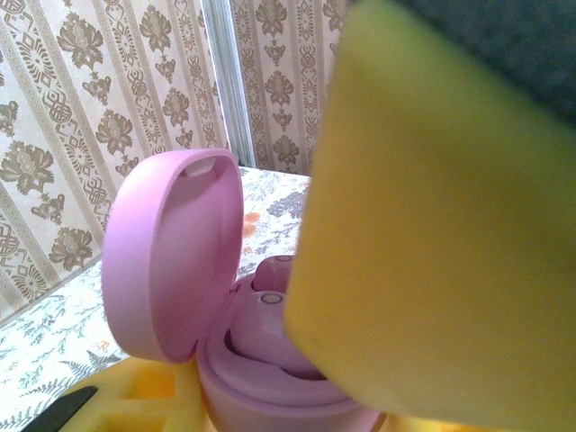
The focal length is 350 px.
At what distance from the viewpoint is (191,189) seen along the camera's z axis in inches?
3.19

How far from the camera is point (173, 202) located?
0.07m

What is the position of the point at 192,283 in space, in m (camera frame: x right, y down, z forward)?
(-0.023, 0.015, 0.081)

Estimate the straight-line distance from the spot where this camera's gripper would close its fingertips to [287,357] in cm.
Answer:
3.4

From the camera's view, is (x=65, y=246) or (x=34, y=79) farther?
(x=65, y=246)

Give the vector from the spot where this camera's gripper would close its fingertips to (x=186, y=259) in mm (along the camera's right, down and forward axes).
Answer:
(-26, -24, -13)

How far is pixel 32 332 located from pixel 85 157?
0.26 metres

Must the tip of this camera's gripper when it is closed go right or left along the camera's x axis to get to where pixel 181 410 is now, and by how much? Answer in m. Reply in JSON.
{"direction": "left", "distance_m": 0.020}

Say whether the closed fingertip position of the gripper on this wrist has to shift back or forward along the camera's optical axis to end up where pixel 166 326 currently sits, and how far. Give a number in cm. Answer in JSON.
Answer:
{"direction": "back", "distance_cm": 2.8}

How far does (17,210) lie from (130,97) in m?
0.24

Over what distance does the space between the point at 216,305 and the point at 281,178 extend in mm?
651

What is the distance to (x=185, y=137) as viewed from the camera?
2.319ft

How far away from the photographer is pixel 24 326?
1.442 ft

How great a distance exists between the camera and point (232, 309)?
78mm

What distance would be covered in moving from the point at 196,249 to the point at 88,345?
40.9 centimetres

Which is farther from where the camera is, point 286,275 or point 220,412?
point 286,275

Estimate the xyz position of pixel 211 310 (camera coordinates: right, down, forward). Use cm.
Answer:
(-1.8, 2.2, 8.0)

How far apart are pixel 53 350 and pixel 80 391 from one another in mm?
432

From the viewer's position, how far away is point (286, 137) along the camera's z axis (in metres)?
0.78

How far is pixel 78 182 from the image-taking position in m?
0.53

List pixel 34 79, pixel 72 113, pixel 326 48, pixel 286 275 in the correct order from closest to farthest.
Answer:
pixel 286 275, pixel 34 79, pixel 72 113, pixel 326 48

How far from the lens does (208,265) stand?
0.297 feet

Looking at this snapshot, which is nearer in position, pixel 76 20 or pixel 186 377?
pixel 186 377

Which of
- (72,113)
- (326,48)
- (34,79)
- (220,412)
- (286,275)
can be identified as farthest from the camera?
(326,48)

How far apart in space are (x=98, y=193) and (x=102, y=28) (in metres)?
0.25

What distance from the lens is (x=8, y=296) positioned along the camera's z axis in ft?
1.56

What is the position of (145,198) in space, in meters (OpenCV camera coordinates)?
(-0.022, -0.003, 0.053)
